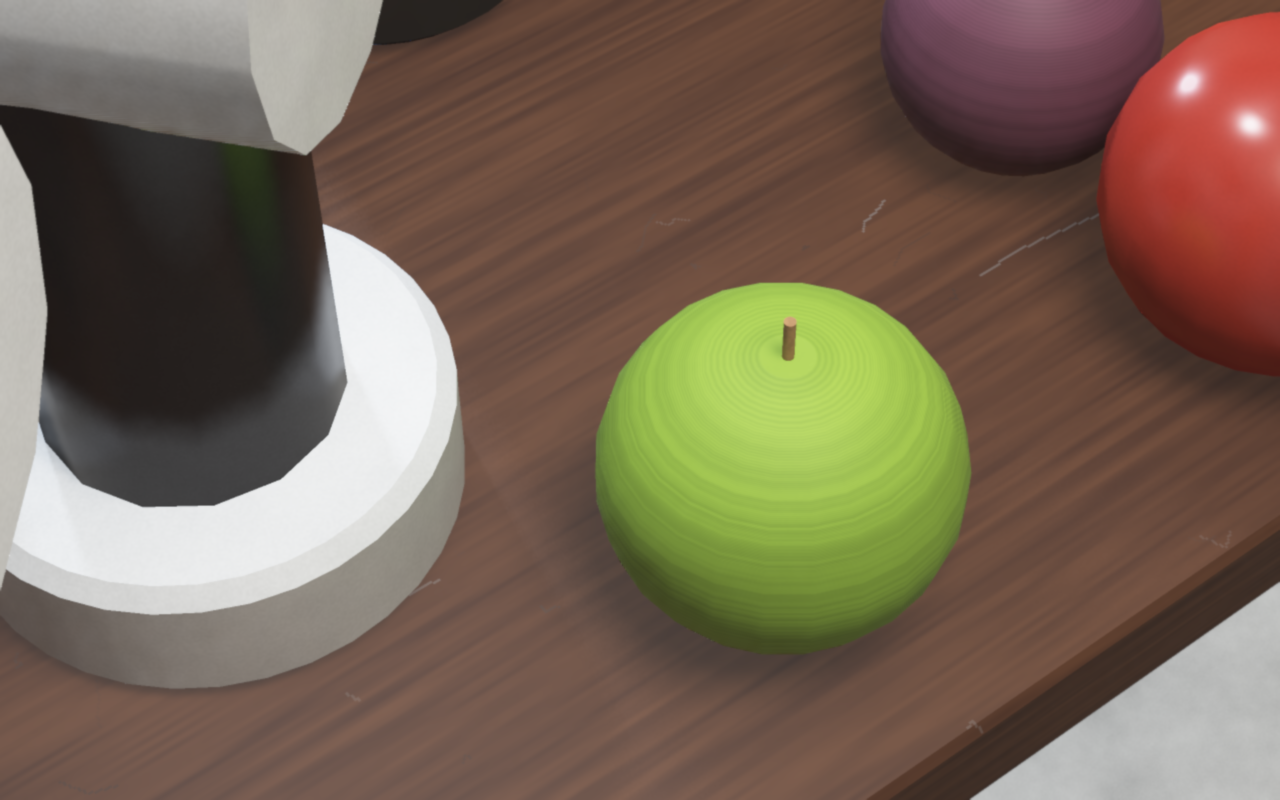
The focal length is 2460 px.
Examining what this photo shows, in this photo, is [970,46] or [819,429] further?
[970,46]

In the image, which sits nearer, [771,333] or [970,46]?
[771,333]

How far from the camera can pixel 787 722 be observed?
0.505m

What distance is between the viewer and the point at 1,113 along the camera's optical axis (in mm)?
416

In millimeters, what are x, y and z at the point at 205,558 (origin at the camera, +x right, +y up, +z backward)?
(-86, -32, -489)

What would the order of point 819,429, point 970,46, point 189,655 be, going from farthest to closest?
point 970,46 → point 189,655 → point 819,429

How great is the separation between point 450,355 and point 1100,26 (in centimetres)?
16.5

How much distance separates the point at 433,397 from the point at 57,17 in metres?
0.154

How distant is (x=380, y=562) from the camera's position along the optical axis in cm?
50.3

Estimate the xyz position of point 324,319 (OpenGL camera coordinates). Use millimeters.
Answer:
(-63, 16, -492)

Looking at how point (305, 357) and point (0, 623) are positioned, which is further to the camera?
point (0, 623)

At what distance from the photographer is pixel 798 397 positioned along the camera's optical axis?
470 millimetres

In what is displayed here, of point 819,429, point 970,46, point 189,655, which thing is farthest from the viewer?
point 970,46

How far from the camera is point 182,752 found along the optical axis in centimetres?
50.2

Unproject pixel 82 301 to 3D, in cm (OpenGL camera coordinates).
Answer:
(-10.2, 1.8, -44.9)

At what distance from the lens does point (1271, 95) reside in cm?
51.5

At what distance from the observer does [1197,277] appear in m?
0.521

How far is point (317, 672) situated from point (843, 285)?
6.21 inches

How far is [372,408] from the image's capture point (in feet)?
1.684

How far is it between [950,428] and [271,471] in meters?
0.137

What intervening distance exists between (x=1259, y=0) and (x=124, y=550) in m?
0.333

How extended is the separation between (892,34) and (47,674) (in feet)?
0.788

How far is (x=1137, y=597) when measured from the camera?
0.524 metres
